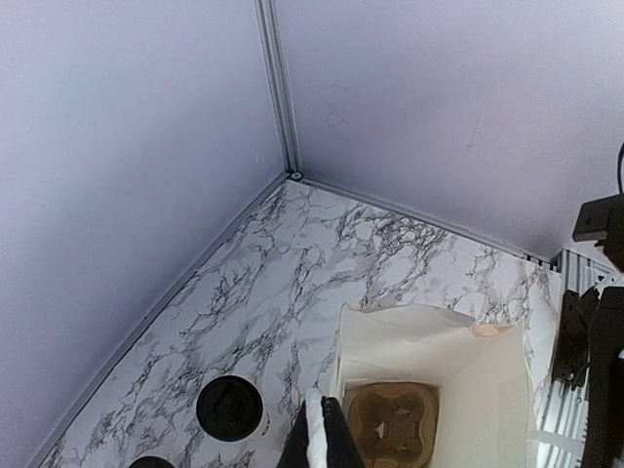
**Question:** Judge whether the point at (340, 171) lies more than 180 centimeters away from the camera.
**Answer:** No.

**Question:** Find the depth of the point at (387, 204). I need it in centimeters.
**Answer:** 75.3 centimeters.

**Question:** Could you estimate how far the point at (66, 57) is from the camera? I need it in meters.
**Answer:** 0.320 meters.

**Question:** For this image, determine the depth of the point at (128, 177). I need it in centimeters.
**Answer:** 49.3 centimeters.

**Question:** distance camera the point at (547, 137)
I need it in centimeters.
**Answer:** 48.1 centimeters.

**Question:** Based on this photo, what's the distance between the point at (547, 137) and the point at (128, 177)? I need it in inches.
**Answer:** 29.4 inches.

